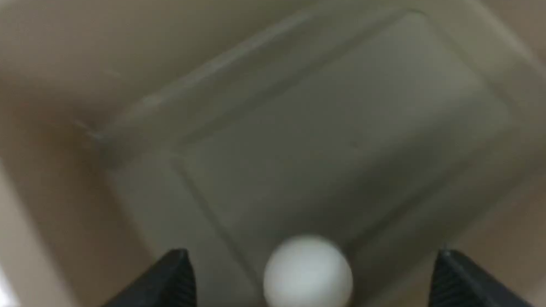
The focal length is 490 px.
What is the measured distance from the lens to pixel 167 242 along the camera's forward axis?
10.04 inches

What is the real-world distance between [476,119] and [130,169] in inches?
7.79

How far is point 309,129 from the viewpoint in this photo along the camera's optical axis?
0.927 ft

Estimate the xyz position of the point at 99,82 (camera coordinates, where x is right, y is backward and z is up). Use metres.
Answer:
(-0.080, -0.237, 0.033)

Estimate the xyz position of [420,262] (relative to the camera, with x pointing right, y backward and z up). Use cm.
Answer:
(7.5, -25.0, -5.6)

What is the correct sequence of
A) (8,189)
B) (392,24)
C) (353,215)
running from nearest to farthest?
(8,189)
(353,215)
(392,24)

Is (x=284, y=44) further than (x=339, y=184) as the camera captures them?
Yes

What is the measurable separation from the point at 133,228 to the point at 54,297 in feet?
0.350

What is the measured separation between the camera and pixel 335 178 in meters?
0.270

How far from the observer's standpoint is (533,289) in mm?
167

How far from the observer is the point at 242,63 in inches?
11.46

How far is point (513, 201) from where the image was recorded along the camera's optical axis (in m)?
0.262

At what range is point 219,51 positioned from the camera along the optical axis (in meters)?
0.272

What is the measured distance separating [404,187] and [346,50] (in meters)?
0.095

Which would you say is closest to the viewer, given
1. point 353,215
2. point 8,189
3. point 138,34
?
point 8,189

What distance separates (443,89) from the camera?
293 mm

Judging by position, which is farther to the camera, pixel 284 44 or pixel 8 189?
pixel 284 44

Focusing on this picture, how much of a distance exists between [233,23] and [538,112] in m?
0.185

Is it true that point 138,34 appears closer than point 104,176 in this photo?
Yes

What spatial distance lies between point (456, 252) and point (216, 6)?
17.5cm

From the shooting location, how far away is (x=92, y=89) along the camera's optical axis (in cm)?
23.8

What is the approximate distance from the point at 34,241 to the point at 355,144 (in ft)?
0.576

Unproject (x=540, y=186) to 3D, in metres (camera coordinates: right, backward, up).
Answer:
(0.147, -0.265, -0.018)
